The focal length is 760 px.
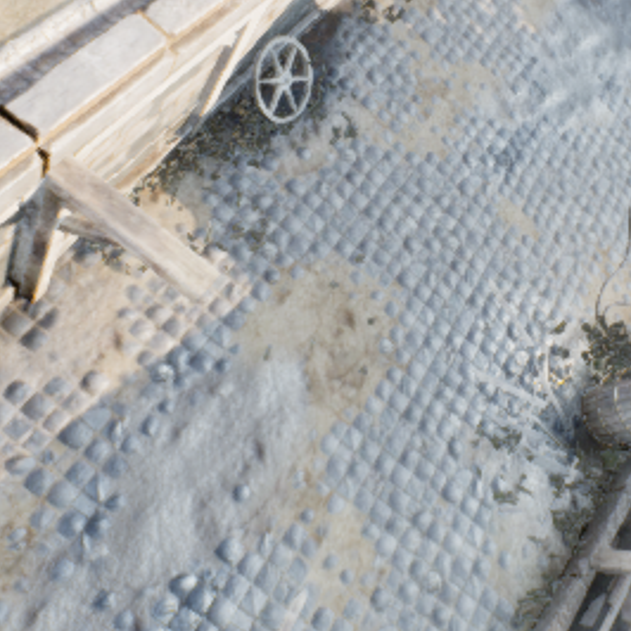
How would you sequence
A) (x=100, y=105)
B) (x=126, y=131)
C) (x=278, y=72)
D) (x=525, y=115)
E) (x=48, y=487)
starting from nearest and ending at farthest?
(x=100, y=105)
(x=126, y=131)
(x=48, y=487)
(x=278, y=72)
(x=525, y=115)

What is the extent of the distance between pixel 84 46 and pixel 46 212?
4.79 feet

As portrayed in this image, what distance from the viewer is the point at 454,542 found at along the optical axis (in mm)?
9820

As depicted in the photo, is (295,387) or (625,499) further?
(625,499)

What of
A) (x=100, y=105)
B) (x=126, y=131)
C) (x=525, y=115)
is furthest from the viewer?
(x=525, y=115)

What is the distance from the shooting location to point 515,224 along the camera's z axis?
1167cm

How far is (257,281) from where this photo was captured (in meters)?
9.85

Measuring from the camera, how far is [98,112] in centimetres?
613

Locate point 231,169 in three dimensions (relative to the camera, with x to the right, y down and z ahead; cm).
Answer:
(-106, -196, 1015)

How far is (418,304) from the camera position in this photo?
1059cm

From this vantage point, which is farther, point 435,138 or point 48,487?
point 435,138

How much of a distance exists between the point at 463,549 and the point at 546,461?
1752 millimetres

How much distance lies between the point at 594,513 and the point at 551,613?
1.48 metres

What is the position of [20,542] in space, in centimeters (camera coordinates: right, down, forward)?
(-267, 202, 828)

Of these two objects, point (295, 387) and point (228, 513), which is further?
point (295, 387)

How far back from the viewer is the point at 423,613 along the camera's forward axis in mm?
9447

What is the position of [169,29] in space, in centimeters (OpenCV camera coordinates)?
(-121, -243, 640)

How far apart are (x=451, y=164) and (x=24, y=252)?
635 cm

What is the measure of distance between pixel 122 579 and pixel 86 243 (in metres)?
3.55

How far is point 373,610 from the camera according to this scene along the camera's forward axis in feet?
30.4

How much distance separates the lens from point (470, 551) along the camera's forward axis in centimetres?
986

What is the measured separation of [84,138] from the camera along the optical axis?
626 cm

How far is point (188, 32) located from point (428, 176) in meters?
5.49
